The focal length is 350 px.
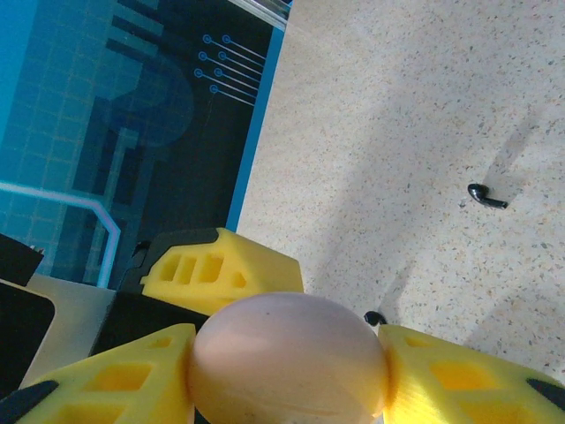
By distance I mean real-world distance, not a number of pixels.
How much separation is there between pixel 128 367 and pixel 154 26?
74.4cm

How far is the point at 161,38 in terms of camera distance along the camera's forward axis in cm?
67.0

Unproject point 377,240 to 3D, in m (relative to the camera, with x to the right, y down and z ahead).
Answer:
(0.102, 0.027, 0.376)

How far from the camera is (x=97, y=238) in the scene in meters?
0.643

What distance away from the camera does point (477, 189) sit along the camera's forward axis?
28.2cm

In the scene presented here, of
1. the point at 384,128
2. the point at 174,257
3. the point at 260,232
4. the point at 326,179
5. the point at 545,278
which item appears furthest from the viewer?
the point at 260,232

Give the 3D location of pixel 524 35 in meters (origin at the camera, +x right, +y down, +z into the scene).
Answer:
(0.203, -0.152, 0.289)

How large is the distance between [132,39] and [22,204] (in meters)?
0.357

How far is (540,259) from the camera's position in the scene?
24.4 cm

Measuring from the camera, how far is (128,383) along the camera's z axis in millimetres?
72

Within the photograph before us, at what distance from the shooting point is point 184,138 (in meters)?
0.709

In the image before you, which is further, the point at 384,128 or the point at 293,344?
the point at 384,128

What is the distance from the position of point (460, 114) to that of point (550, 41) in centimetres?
8.1

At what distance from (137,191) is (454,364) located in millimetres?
686

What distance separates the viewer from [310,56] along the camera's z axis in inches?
23.30

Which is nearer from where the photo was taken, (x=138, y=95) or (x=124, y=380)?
(x=124, y=380)

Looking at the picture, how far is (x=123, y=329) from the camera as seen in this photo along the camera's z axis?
0.137 meters
